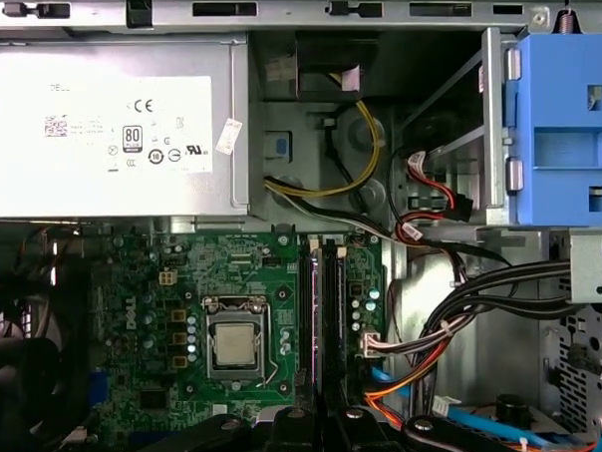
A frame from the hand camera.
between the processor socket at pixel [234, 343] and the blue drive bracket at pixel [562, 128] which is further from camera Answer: the processor socket
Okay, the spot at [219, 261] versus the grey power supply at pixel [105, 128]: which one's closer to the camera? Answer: the grey power supply at pixel [105, 128]
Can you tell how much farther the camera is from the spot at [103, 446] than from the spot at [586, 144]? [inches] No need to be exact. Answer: 5 in
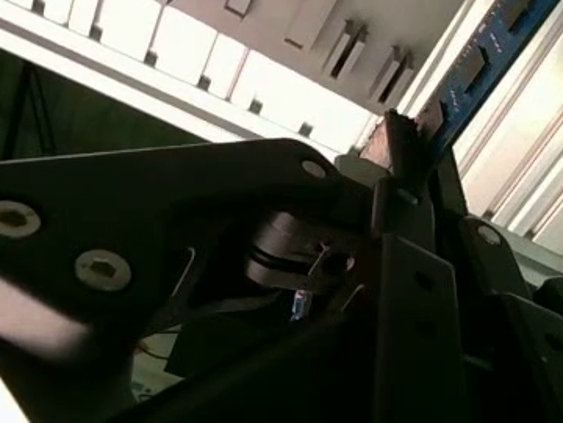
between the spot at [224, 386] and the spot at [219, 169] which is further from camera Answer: the spot at [219, 169]
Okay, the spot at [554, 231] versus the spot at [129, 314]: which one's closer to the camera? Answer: the spot at [129, 314]
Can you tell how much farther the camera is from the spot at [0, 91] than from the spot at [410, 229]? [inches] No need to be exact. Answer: 51 in
